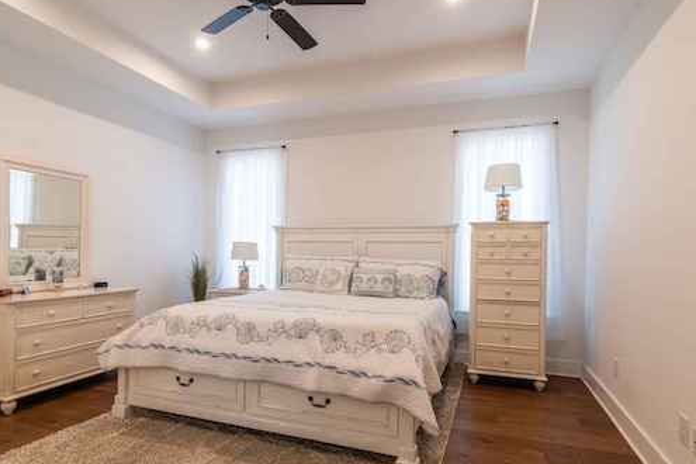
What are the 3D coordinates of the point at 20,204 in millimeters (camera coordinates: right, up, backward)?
(-2507, 201, -3045)

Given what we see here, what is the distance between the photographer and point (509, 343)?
3.20 m

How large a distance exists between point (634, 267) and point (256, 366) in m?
2.31

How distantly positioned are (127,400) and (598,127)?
13.5 ft

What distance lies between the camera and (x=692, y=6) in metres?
1.88

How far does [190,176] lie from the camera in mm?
4897

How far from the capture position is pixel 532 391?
3.09 meters

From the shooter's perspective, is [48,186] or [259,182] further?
[259,182]

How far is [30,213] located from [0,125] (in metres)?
0.66

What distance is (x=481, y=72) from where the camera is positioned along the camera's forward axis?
3463 mm

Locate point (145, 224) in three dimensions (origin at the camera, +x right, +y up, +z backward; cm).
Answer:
(-215, 7, -422)

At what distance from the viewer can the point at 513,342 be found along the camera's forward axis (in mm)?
3188

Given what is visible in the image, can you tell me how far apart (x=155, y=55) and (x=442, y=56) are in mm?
2564

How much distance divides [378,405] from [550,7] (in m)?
2.61

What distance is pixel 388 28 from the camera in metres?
3.28

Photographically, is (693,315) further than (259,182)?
No

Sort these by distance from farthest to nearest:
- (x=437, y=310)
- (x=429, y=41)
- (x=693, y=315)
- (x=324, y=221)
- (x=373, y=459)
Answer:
(x=324, y=221)
(x=429, y=41)
(x=437, y=310)
(x=373, y=459)
(x=693, y=315)

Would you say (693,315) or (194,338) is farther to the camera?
(194,338)

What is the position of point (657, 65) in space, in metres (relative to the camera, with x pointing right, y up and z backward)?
(1.68, 0.90, -2.22)

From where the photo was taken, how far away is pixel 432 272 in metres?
3.52

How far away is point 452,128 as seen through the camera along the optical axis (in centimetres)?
404

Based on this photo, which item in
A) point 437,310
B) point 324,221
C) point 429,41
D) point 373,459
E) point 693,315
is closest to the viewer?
point 693,315

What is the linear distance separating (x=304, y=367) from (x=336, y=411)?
0.29 meters
